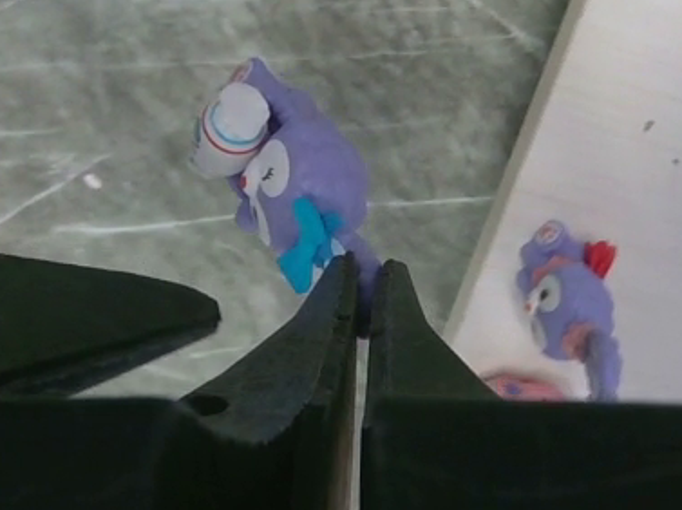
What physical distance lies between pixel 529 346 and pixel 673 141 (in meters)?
0.11

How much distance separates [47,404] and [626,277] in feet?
0.97

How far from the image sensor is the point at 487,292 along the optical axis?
300mm

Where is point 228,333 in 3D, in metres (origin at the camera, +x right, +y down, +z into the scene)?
(-0.058, 0.040, 0.383)

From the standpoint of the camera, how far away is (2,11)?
0.31 meters

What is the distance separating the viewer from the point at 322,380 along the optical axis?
0.09m

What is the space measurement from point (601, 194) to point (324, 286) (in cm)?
19.1

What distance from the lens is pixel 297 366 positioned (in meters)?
0.09

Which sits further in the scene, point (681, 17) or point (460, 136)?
point (460, 136)

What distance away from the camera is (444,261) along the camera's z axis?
1.201 ft

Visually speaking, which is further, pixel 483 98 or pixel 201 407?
pixel 483 98

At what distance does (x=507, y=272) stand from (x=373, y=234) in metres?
0.08

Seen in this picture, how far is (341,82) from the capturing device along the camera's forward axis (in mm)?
322

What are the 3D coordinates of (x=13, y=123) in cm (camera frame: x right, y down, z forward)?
(-14.8, -6.0, 32.9)

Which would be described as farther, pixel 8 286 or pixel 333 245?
pixel 333 245

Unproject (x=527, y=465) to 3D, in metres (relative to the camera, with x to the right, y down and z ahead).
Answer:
(0.009, 0.010, 0.033)

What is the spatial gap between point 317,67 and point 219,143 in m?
0.15

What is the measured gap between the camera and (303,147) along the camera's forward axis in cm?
17.2

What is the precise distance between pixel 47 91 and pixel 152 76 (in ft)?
0.15

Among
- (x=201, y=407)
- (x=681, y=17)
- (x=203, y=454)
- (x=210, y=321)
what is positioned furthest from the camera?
(x=681, y=17)

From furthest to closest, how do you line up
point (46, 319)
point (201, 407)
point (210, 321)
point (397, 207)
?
point (397, 207)
point (210, 321)
point (46, 319)
point (201, 407)

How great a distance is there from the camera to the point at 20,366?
0.359 feet

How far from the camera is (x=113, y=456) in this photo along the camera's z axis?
35 millimetres
